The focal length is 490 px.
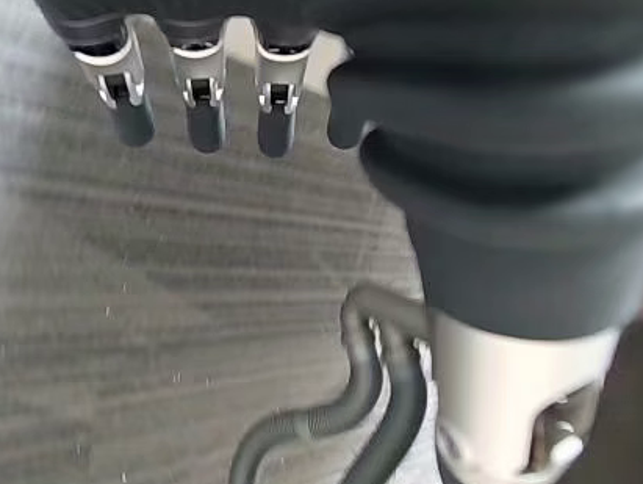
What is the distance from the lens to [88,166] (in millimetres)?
578

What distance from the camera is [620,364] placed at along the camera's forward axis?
0.934 feet

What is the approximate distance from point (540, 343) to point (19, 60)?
595mm

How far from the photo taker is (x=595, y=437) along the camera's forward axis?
0.969 feet

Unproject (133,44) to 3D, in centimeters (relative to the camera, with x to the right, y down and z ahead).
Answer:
(-5.4, -5.7, 13.8)

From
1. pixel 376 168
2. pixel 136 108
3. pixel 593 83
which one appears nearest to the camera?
pixel 593 83

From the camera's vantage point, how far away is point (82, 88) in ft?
1.802

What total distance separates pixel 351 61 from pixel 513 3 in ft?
0.075

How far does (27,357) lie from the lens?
59.9 centimetres

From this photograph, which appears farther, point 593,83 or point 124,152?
point 124,152

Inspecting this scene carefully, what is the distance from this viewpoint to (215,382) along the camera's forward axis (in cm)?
80.6

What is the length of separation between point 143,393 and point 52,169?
35.8 centimetres

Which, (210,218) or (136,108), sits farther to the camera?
(210,218)

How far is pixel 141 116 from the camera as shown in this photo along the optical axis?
0.175 meters

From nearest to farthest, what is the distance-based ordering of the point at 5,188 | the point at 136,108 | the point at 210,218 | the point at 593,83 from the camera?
the point at 593,83 → the point at 136,108 → the point at 5,188 → the point at 210,218

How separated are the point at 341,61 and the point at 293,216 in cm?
74.4

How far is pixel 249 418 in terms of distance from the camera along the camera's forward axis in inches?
34.72

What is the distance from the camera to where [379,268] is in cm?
99.1

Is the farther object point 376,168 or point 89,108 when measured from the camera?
point 89,108

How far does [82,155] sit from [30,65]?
11.0 centimetres

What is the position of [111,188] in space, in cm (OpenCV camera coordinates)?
(-26.6, -6.7, 60.3)

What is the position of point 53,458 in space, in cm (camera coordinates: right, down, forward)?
(-37.2, 30.0, 66.2)

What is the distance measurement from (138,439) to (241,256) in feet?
1.056
